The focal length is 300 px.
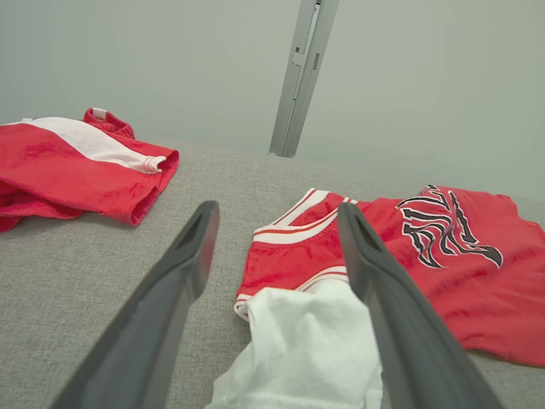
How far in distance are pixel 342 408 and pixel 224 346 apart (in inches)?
3.13

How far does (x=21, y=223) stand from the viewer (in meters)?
0.241

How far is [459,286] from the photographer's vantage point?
261mm

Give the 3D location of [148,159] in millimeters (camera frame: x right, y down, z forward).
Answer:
(-137, -50, 325)

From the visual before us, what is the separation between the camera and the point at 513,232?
0.389m

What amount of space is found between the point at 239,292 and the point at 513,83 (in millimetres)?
891

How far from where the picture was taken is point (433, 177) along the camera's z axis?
0.862m

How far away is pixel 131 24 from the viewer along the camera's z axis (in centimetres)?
60.1

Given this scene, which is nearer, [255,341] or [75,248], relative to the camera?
[255,341]

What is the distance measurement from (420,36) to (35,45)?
0.846 m

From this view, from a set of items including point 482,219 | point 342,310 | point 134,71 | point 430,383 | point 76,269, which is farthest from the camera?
point 134,71

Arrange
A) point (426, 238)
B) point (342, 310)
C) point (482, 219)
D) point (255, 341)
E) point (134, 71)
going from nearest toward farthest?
1. point (255, 341)
2. point (342, 310)
3. point (426, 238)
4. point (482, 219)
5. point (134, 71)

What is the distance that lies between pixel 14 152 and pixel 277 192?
26.2cm

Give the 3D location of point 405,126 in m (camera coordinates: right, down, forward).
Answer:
(0.348, -0.205, 0.772)

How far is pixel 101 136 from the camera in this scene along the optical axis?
32.7 centimetres

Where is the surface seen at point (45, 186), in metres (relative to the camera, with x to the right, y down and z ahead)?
(-0.190, -0.015, 0.242)

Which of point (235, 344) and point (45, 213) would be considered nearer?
point (235, 344)

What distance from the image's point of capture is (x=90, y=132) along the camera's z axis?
1.052ft

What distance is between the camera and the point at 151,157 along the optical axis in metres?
0.327

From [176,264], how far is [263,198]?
26.4cm

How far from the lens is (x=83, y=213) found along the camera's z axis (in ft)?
0.864

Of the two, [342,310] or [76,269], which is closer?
[342,310]

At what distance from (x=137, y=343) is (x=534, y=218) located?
62.3 cm
